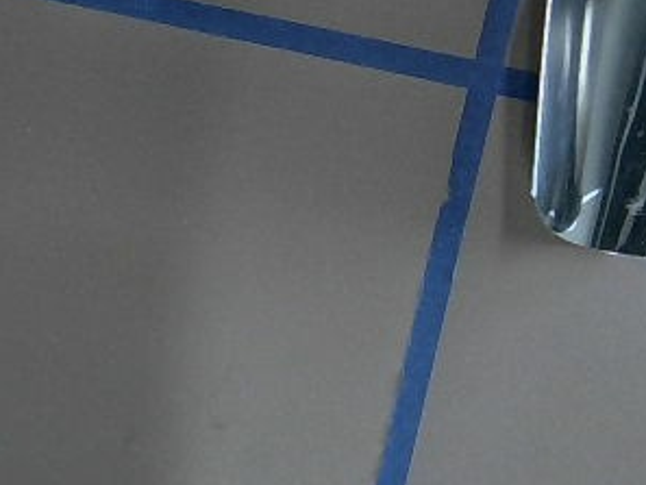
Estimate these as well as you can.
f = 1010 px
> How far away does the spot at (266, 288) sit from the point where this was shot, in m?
0.353 m
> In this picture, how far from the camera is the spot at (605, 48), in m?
0.330 m
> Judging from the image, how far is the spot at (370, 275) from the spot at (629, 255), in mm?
85 mm
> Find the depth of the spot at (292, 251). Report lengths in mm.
353 mm
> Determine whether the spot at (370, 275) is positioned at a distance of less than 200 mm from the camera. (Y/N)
N
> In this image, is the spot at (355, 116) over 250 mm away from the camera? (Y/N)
Y
